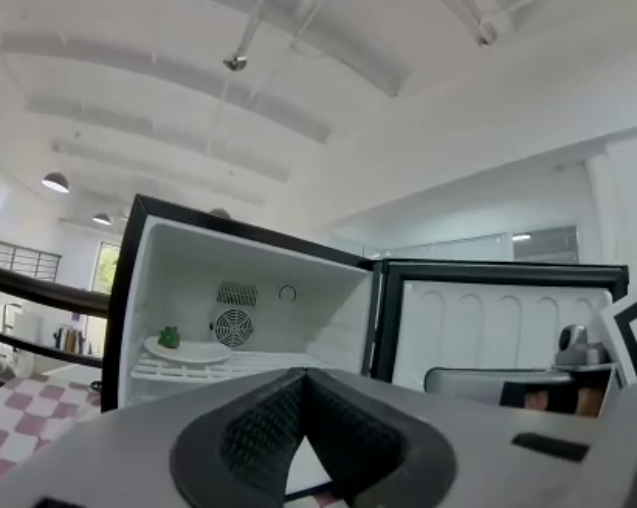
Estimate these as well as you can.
Q: What is the depth value of the shelf plate at (186, 349) in millimeters? Write numbers in words.
A: three hundred fifty-eight millimetres
Q: What is the depth value of the spot at pixel (214, 47) in millimeters? Write numbers in words.
A: two thousand five millimetres
Q: What is the depth value of the spot at pixel (177, 361) in millimeters? Write numbers in words.
A: two hundred ninety-nine millimetres
Q: What is the depth value of the spot at pixel (161, 287) in millimeters? Write numbers in words.
A: three hundred ninety-six millimetres
Q: What is the depth value of the spot at pixel (165, 375) in millimeters? Write numbers in words.
A: two hundred fifty millimetres
Q: What is the depth value of the spot at pixel (241, 355) in millimeters? Write numbers in words.
A: four hundred thirty-one millimetres
